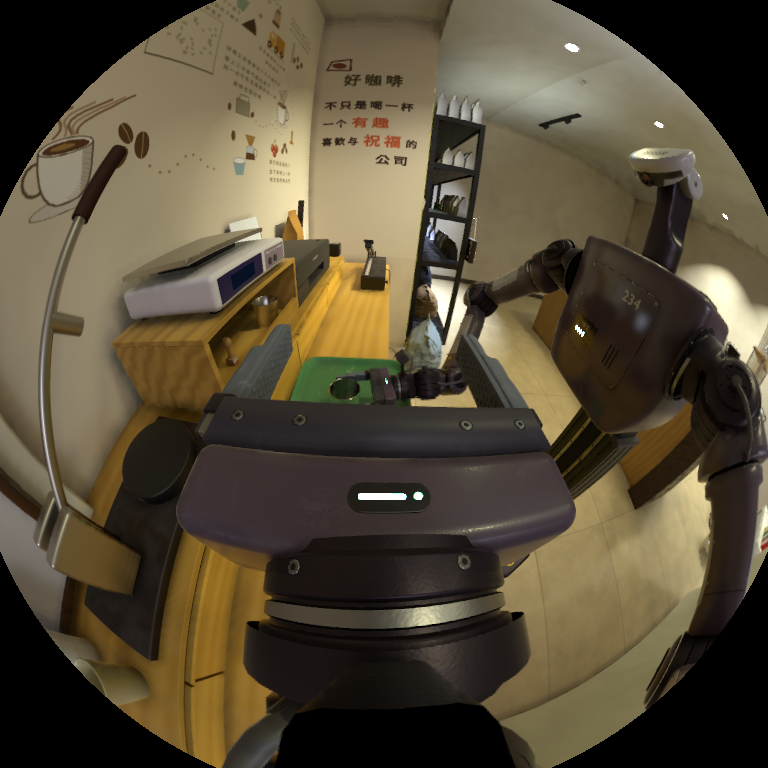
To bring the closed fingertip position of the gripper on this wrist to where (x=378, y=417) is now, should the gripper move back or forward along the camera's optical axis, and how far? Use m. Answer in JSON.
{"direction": "back", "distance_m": 0.087}

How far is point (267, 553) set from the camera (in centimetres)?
4.3

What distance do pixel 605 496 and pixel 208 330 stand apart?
2.168m

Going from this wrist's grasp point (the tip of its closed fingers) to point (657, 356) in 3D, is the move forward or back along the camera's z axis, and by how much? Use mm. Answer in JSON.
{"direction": "forward", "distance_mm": 26}

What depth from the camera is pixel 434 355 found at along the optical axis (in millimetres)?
1781

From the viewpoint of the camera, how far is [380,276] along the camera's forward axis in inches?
48.34

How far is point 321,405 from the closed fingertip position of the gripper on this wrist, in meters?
0.093

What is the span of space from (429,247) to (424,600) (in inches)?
105.78

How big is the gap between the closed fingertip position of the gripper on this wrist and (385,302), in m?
1.078

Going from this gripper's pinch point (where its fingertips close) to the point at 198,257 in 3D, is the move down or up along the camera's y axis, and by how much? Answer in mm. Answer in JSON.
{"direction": "up", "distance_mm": 184}

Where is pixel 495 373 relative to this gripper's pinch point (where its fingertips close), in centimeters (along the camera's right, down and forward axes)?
(6.3, 2.3, -3.8)

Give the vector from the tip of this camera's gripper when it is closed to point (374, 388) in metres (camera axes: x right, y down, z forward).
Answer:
(-0.016, 0.038, 0.408)

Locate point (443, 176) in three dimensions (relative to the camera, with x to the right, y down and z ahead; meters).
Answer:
(0.575, -2.006, 1.815)

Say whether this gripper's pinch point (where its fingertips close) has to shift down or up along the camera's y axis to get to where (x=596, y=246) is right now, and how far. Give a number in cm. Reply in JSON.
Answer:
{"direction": "up", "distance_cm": 20.5}

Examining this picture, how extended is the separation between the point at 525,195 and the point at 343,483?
15.169 ft

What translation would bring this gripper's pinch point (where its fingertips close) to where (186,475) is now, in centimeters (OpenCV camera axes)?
(-29.1, 16.5, 11.8)

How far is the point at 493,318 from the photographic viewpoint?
2.930m

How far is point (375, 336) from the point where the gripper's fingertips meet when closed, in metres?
0.784

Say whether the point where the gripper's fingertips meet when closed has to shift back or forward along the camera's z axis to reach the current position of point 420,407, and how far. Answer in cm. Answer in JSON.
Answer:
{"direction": "back", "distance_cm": 8.1}

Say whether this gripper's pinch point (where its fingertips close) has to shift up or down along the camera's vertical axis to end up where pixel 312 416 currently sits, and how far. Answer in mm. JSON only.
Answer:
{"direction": "down", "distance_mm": 38}
